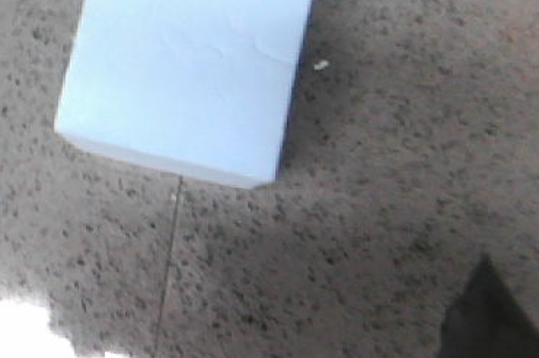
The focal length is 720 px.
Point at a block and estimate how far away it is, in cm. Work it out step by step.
Position in the image: (179, 77)
Edge pixels: (78, 27), (294, 76)
Apparent size = √((294 - 78)² + (76 - 27)²) = 221 px
Physical size ≈ 5.8 cm
Depth = focal length · physical size / apparent size = 720 · 5.8 / 221 = 18.9 cm
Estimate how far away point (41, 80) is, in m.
0.246
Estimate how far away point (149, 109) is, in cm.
18.7
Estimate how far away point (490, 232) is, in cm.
24.3
